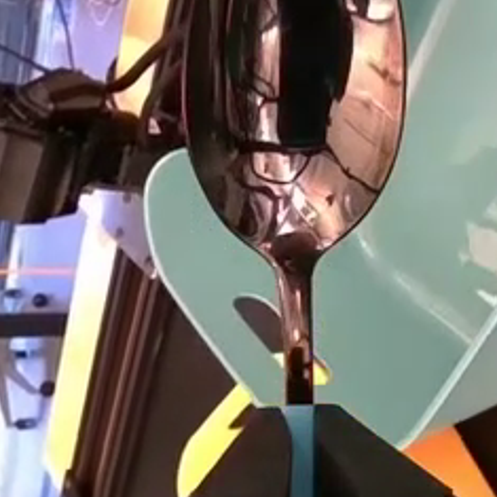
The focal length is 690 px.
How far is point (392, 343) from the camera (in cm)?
30.1
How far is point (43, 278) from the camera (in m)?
2.712
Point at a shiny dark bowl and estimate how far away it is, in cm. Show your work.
Position in the image: (288, 56)
Edge pixels: (185, 97), (405, 97)
Size in pixels = 405 − 185 = 220 px
Actual size ≈ 3.4 cm
Distance = focal length × actual size ÷ size in pixels = 690 × 3.4 ÷ 220 = 10.7 cm
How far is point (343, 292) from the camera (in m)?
0.331
